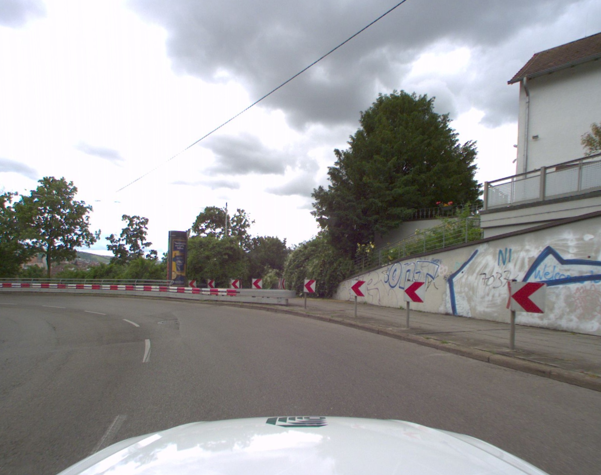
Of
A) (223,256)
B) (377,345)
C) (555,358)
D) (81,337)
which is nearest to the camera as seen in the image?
(555,358)

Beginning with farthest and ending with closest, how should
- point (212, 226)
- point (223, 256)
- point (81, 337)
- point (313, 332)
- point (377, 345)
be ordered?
point (212, 226)
point (223, 256)
point (81, 337)
point (313, 332)
point (377, 345)

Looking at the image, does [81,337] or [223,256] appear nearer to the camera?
[81,337]

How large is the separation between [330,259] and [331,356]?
13.9 meters

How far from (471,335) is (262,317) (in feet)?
24.6

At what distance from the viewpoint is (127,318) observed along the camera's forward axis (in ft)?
48.1

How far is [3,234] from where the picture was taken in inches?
1416

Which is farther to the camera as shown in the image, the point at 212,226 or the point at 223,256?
the point at 212,226

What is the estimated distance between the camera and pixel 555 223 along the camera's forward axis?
9.60 metres

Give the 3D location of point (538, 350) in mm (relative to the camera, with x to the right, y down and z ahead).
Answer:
(4143, 1957, 6296)

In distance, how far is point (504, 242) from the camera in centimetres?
1101

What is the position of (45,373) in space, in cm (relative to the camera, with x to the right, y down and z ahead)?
(-466, 244, 628)

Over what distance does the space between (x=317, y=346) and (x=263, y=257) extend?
30464mm

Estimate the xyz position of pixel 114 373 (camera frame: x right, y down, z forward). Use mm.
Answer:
(-3281, 2363, 6110)

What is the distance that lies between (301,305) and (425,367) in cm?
1066

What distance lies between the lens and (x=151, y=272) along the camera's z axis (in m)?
33.5

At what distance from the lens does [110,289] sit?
27.7 m

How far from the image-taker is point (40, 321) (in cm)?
1517

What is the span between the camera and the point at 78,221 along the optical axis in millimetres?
36471

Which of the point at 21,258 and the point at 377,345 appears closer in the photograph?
the point at 377,345

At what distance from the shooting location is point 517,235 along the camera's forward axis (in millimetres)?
10642

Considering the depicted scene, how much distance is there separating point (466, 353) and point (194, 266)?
28.8 metres

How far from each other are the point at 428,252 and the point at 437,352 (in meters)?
7.48
